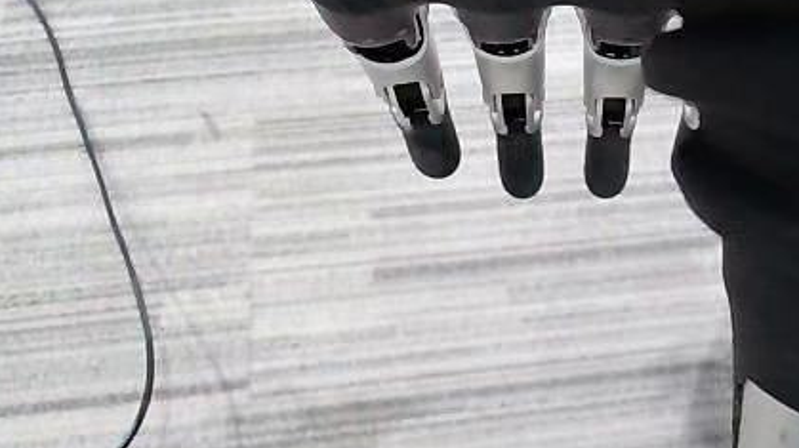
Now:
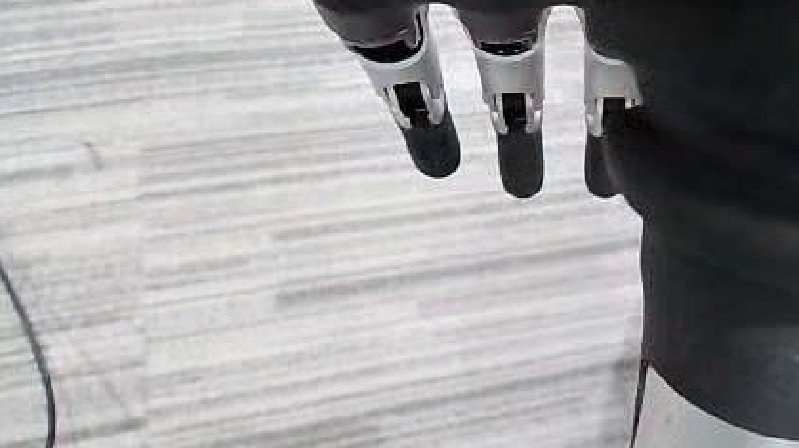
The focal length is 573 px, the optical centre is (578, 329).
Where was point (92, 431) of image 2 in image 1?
[199, 388]
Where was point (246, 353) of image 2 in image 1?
[343, 325]
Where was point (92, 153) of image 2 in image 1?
[209, 123]
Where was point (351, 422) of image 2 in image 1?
[438, 399]
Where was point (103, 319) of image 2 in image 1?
[214, 282]
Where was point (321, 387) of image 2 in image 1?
[411, 363]
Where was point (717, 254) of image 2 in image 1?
on the gripper
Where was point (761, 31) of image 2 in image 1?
on the gripper
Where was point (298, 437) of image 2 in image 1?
[387, 410]
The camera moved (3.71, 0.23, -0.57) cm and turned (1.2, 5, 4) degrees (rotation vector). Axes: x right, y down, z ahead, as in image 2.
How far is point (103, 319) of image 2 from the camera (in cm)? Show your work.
Same point in image 1: (214, 282)
Lens distortion: small
With the camera's turn undone = (214, 282) rotated by (-1.2, -5, -4) degrees = (138, 320)
Parallax in x = 138 - 103 = 35 px
Pixels from centre = 138 - 578 = -440 px
Depth = (focal length * move right - pixels from centre * move ahead) / parallax = (573 * 3.71 - (-440) * (-0.57)) / 35 = (2125.83 - 250.8) / 35 = 1875.03 / 35 = 53.6 cm
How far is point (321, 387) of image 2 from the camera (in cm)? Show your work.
Same point in image 1: (411, 363)
Lens distortion: small
With the camera's turn undone = (411, 363) rotated by (-1.2, -5, -4) degrees = (358, 390)
Parallax in x = 358 - 321 = 37 px
Pixels from centre = 358 - 578 = -220 px
Depth = (focal length * move right - pixels from centre * move ahead) / parallax = (573 * 3.71 - (-220) * (-0.57)) / 37 = (2125.83 - 125.4) / 37 = 2000.43 / 37 = 54.1 cm
